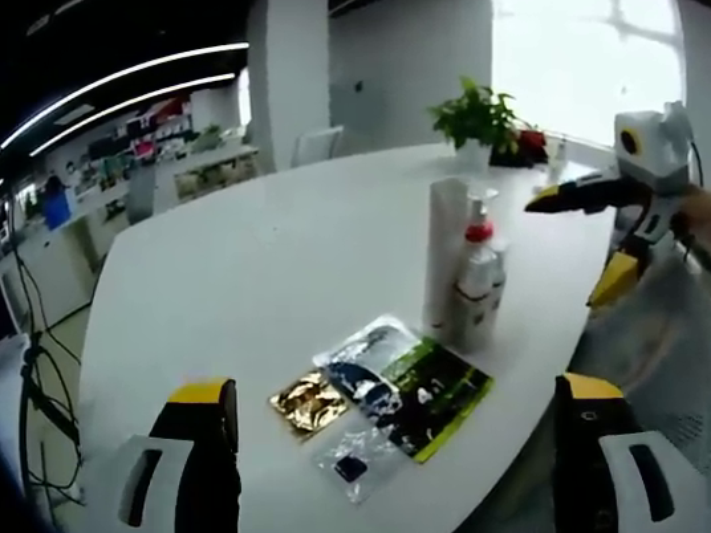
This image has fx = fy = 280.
| camera proximity the white tube located at (445, 248) vs the point at (378, 342) | the white tube located at (445, 248) |
| the pump bottle located at (478, 273) observed depth | 23.3 centimetres |
| sensor-to-point at (472, 438) distance | 20.1 centimetres |
| larger camera distance the point at (333, 399) or the potted plant located at (475, 121) | the potted plant located at (475, 121) |
